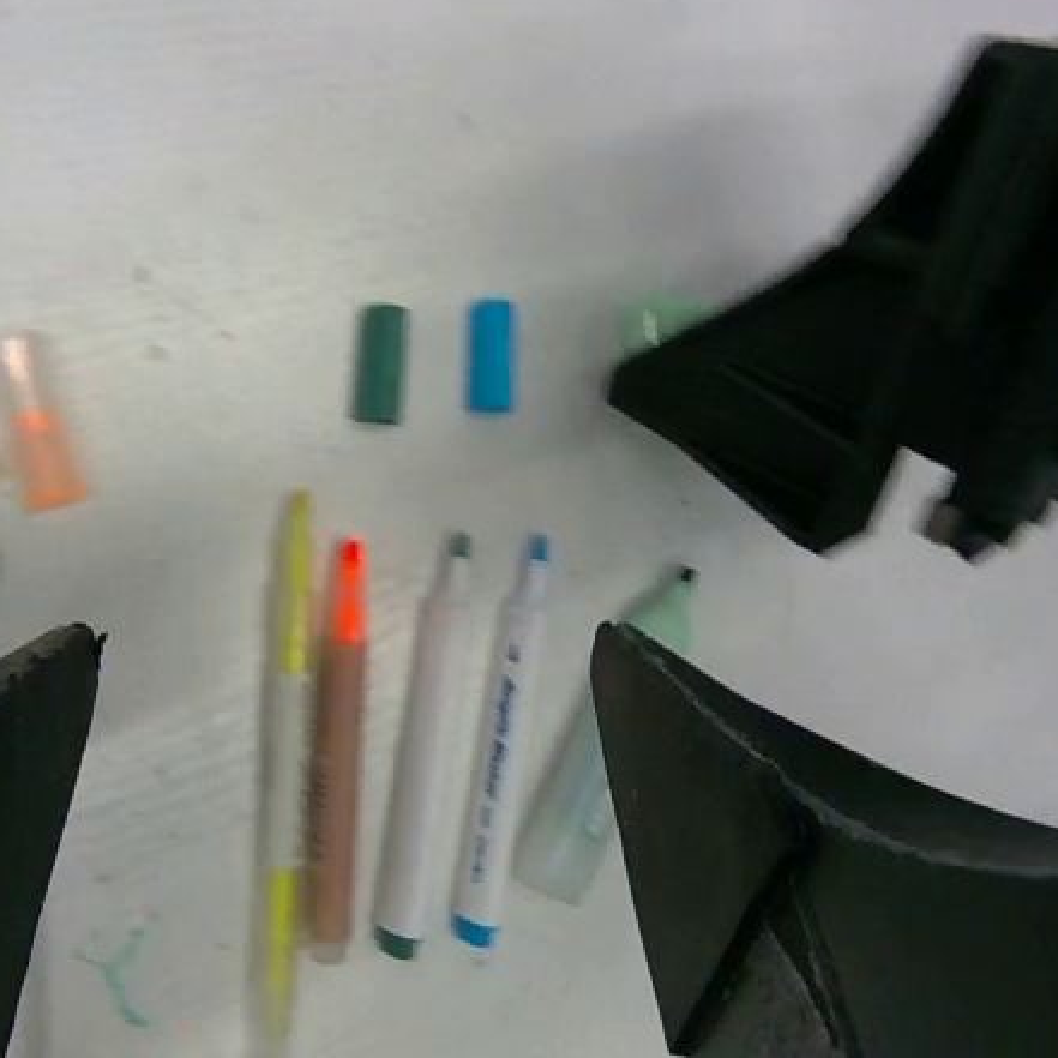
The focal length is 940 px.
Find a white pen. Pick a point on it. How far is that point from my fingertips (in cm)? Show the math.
Where the fingertips would meet: at (356, 644), depth: about 14.8 cm
White pen: at (423, 780), depth: about 24.9 cm
Forward = object depth - fingertip depth = 24.9 - 14.8 = 10.1 cm
Right of the fingertips: about 1.2 cm
Down from the fingertips: about 5.3 cm
Total distance = sqrt(forward^2 + right^2 + down^2) = sqrt(10.1^2 + 1.2^2 + 5.3^2) = 11.5 cm
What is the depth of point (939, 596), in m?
0.340
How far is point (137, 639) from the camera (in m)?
0.223
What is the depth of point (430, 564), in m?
0.255
